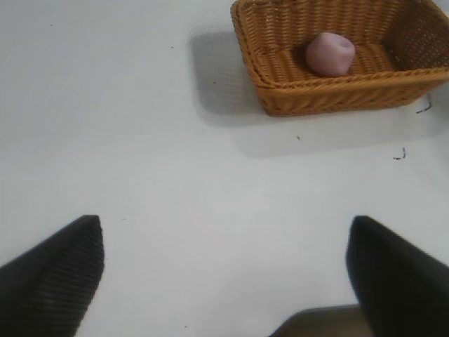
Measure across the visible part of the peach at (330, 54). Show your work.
Real size ~ 6.1 cm
Endpoints: (307, 49), (353, 60)
Size in the image = sqrt((353 - 307)**2 + (60 - 49)**2) = 47 px
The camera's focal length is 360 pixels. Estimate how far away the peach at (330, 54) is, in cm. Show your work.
Depth = focal length * real size / size in the image = 360 * 6.1 / 47 = 46.7 cm
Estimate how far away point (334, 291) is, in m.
0.321
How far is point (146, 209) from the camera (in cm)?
36.5
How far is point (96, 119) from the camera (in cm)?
43.3
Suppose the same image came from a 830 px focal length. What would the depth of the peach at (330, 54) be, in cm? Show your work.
Depth = focal length * real size / size in the image = 830 * 6.1 / 47 = 107.7 cm
